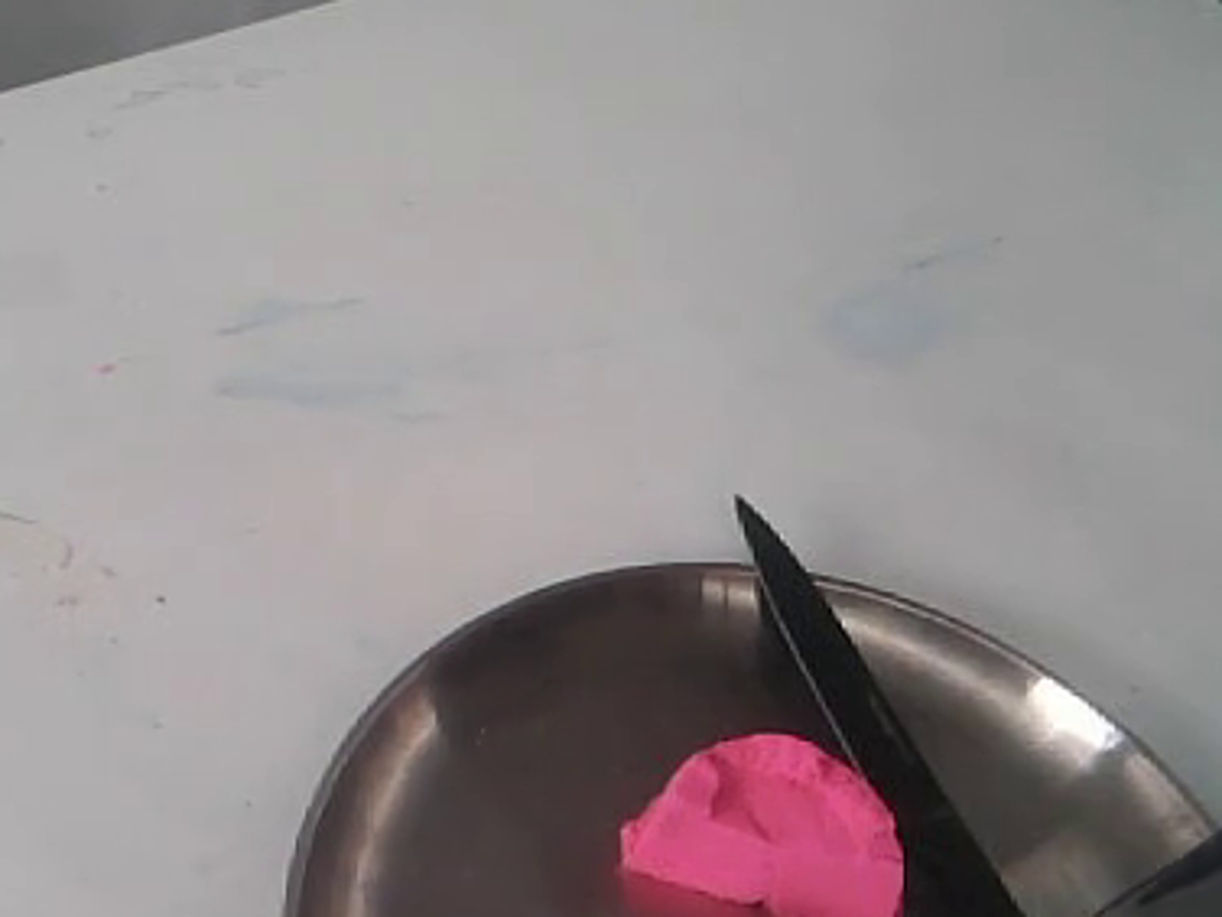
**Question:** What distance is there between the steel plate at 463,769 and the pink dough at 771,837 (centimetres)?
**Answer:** 8.9 cm

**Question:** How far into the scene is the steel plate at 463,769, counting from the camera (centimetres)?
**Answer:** 46.0 cm

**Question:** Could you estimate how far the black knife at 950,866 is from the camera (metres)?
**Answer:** 0.419 m

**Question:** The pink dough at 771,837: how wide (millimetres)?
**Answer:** 65 mm

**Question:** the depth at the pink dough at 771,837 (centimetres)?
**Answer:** 42.6 cm

